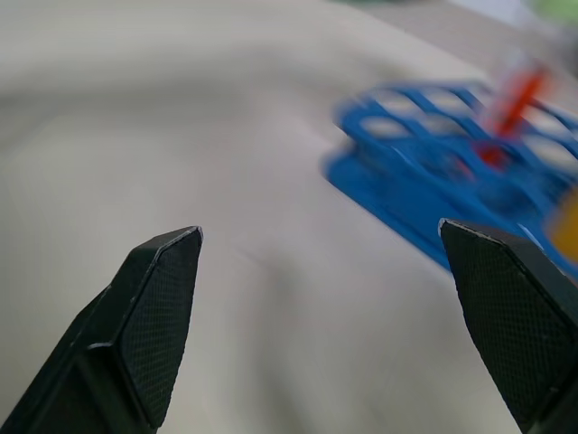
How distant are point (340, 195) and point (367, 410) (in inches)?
5.19

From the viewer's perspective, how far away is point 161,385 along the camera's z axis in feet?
0.231

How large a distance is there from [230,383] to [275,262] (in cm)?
6.5

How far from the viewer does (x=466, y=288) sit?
0.087 metres

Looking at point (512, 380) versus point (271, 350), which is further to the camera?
point (271, 350)

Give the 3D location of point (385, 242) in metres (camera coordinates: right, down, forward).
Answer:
(0.059, 0.015, 0.207)

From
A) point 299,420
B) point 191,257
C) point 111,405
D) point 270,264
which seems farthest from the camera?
point 270,264

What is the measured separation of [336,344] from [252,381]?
39mm

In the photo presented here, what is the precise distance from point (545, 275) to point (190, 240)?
0.078 m

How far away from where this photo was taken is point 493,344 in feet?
0.247

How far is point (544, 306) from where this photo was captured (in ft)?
0.200

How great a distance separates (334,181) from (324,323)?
3.95 inches

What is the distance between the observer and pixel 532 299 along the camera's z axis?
6.3 cm

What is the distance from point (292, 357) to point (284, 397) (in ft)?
0.054

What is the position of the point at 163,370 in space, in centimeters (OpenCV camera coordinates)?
(-2.4, 3.1, 7.1)

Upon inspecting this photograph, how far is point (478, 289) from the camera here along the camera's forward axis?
3.22 inches

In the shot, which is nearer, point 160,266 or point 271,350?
point 160,266

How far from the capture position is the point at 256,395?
0.453 feet

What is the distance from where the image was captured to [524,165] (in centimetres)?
21.7

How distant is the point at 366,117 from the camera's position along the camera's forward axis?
0.224 metres

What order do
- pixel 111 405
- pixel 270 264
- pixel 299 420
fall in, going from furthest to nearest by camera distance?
pixel 270 264 > pixel 299 420 > pixel 111 405

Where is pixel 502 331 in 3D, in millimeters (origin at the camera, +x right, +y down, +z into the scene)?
(45, 24, 72)

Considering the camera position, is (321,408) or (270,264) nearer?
(321,408)
